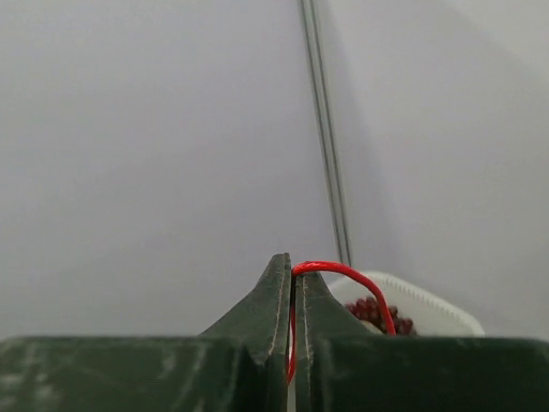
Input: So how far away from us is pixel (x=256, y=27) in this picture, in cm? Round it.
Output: Looks like 86 cm.
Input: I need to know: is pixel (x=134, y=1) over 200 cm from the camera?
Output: no
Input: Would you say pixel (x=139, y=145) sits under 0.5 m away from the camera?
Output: no
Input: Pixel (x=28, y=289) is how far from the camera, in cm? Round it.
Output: It's roughly 71 cm from the lens.
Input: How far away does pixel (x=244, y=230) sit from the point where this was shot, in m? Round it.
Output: That's 0.93 m.
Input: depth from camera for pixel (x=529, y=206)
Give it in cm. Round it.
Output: Approximately 68 cm.
